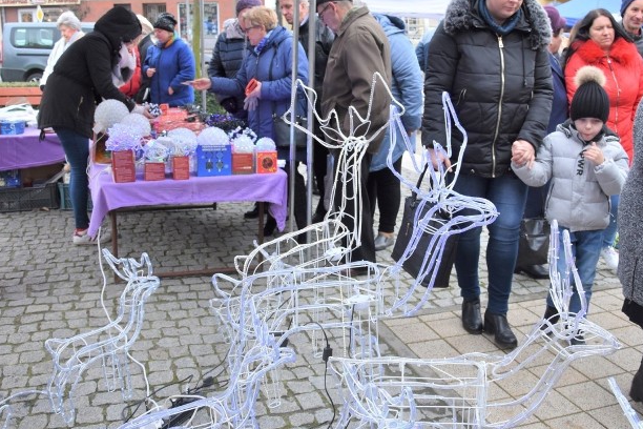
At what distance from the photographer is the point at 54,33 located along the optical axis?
1933 centimetres

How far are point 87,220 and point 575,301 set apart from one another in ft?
12.8

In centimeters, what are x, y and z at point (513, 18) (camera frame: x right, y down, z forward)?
(97, -99, 336)

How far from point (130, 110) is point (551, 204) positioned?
11.9 feet

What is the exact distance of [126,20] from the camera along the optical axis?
204 inches

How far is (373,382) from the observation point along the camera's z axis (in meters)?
2.08

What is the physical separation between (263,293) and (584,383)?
1.78m

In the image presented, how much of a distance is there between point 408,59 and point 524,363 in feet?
11.3

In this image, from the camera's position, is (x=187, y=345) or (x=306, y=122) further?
(x=306, y=122)

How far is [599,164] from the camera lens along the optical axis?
331 cm

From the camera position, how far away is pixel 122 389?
3130 mm

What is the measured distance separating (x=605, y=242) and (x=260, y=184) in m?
2.52

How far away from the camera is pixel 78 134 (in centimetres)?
525

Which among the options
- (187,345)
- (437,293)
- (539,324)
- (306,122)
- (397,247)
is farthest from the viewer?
(306,122)

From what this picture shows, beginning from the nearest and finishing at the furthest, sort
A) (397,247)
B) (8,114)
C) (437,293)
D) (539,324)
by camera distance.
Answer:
(539,324) < (397,247) < (437,293) < (8,114)

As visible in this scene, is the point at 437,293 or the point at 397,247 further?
the point at 437,293

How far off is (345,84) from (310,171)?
0.63m

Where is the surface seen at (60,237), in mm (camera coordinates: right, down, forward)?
(-2148, 185, 5726)

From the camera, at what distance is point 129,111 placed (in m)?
5.45

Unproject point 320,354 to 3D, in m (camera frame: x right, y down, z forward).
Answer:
(0.00, 0.74, 3.57)

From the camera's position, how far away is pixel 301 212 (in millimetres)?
5351

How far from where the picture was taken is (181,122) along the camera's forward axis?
553 centimetres

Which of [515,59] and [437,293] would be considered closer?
[515,59]
